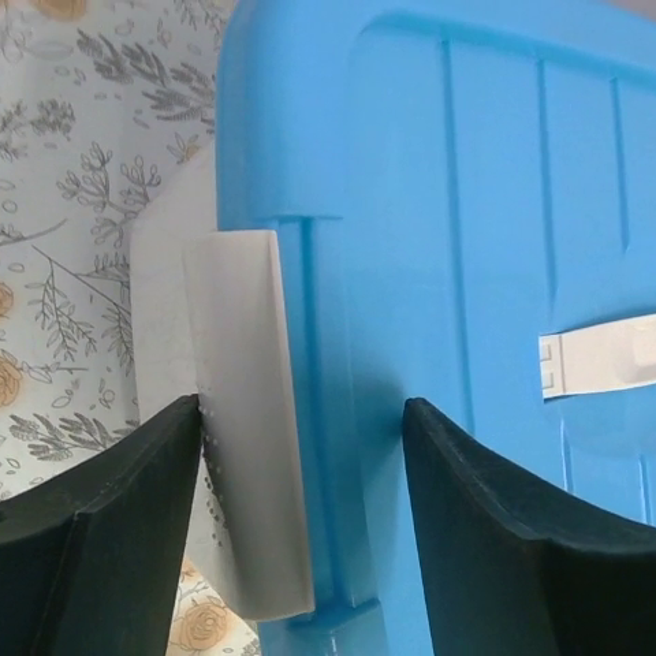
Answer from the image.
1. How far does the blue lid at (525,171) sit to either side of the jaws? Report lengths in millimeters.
71 millimeters to the right
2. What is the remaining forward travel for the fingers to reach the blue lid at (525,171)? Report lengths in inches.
3.2 inches
